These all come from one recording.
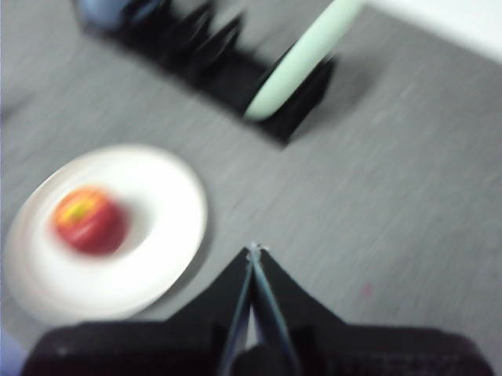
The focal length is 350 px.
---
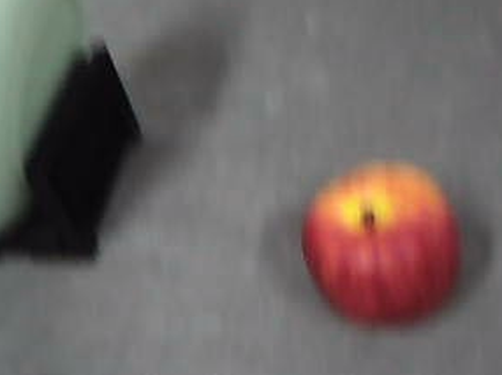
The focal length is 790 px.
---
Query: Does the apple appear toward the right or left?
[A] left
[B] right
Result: B
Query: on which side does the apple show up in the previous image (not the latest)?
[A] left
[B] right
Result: A
